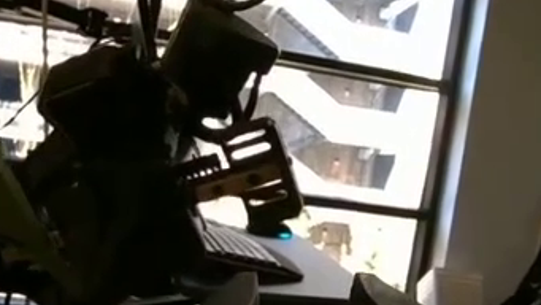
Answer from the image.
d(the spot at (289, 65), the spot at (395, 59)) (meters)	0.66
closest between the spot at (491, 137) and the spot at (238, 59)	spot at (238, 59)
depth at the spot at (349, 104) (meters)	3.25
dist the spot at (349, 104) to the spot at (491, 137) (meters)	0.84
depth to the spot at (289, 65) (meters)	3.20
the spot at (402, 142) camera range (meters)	3.29
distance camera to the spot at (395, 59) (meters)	3.24
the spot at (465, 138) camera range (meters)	2.97
